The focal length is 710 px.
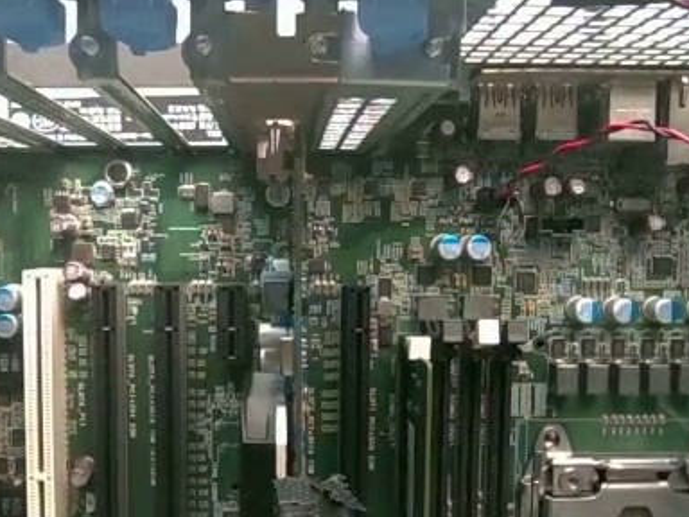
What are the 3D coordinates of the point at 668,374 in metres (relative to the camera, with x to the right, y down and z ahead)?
(0.106, 0.038, 0.241)

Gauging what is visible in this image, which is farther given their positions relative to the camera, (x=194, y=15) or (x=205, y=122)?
(x=205, y=122)

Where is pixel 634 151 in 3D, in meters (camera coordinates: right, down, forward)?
(0.094, -0.035, 0.240)

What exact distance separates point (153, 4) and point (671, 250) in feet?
0.650

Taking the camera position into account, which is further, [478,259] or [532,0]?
[478,259]

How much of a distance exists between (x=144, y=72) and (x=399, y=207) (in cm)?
12.3

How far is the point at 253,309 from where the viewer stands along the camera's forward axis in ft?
0.769

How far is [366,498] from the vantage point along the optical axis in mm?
238

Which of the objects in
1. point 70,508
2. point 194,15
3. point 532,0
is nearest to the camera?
point 194,15

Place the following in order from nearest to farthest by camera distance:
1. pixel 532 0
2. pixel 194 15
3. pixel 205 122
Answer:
pixel 194 15
pixel 532 0
pixel 205 122

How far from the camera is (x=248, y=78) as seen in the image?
124 mm

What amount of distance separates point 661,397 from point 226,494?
15.1 cm

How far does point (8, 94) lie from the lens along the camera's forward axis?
0.138 meters

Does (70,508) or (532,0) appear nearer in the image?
(532,0)

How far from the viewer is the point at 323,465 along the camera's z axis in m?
0.236

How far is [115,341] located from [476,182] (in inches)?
5.11

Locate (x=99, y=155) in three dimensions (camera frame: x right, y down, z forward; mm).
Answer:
(-81, -34, 229)

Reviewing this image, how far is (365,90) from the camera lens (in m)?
0.135

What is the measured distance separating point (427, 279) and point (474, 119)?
5.4 cm

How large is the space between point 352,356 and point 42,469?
10.8cm

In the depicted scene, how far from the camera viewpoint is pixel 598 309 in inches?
9.42

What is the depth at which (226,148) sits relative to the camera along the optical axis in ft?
0.760

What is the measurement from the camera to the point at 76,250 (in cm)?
22.8
